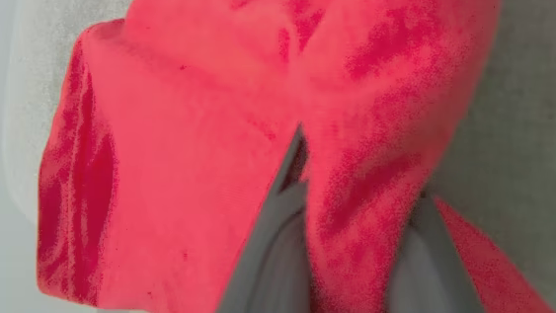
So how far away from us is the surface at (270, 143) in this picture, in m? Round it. about 0.14 metres
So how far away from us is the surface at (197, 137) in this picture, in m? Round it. about 0.17 metres
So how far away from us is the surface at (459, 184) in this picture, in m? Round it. about 0.12 metres
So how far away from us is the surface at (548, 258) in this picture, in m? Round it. about 0.11 metres
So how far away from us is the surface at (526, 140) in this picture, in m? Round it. about 0.11 metres
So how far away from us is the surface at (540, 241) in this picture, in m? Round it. about 0.11 metres
